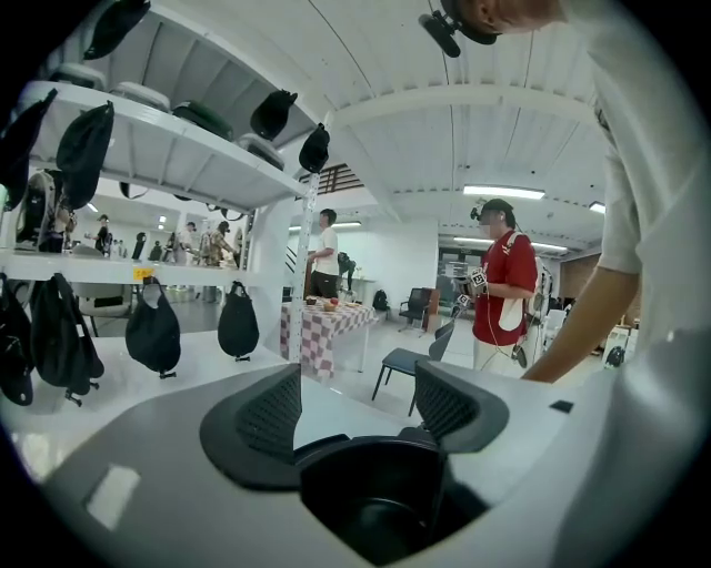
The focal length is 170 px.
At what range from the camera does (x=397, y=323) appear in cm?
421.5

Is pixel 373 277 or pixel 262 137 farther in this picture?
pixel 373 277

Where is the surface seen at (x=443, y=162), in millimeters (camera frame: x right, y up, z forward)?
(1277, 1794, 2038)

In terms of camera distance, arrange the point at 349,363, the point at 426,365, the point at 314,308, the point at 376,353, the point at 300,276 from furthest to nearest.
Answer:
the point at 376,353 > the point at 349,363 > the point at 314,308 > the point at 300,276 > the point at 426,365

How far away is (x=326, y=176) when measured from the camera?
13.637 feet

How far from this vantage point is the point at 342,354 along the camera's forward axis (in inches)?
86.61

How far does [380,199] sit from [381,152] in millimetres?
1056

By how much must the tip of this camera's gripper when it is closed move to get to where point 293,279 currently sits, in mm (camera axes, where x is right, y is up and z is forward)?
(-297, 68, 616)

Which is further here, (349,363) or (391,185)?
(391,185)

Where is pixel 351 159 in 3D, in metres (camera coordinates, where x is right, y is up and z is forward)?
(-0.090, 1.679, 1.988)

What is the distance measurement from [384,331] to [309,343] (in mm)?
2661

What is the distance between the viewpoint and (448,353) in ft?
8.254

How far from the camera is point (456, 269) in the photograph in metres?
4.289

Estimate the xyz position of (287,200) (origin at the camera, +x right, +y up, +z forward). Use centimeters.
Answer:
(-52.5, 60.9, 111.9)

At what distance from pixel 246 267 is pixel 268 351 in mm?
606

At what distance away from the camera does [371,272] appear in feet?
14.769

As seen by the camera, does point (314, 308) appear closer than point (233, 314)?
No

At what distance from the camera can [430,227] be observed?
4.024 metres

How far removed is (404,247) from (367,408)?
4158mm

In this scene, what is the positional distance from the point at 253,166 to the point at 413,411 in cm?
187.7

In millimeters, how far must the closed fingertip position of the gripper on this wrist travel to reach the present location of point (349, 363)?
2116

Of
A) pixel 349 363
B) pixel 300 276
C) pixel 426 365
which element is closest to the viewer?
pixel 426 365

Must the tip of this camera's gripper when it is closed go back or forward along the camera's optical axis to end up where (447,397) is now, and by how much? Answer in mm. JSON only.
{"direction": "back", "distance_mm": 55}

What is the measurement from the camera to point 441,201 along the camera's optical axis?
9.901 feet

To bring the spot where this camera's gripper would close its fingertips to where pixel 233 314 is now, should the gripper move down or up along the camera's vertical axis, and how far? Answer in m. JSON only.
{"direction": "down", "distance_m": 0.049}

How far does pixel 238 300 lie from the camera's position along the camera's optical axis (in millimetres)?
468

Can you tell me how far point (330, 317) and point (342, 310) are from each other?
1.057ft
